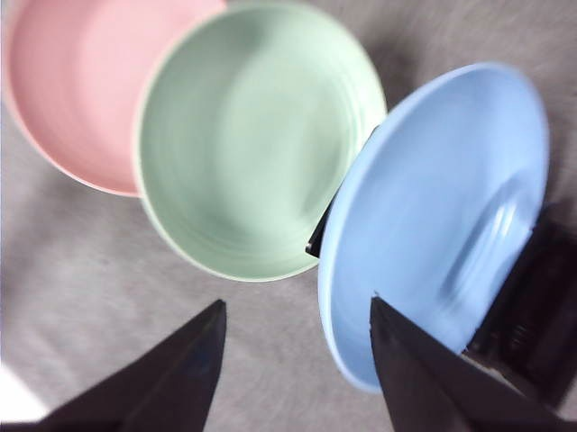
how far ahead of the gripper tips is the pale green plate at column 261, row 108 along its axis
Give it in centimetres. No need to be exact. 20 cm
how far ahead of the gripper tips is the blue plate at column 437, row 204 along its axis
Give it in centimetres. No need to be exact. 14 cm
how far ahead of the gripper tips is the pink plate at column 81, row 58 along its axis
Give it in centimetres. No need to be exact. 26 cm
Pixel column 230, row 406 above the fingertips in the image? No
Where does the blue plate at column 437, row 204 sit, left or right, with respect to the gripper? Right
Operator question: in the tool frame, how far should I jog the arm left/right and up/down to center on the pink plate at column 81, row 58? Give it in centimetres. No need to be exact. Left by 18 cm; up by 7 cm
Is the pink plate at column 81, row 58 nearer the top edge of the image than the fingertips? Yes
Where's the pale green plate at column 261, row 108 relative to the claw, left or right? Left
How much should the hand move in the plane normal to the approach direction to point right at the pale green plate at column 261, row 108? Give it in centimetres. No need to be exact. Left by 3 cm; up by 4 cm
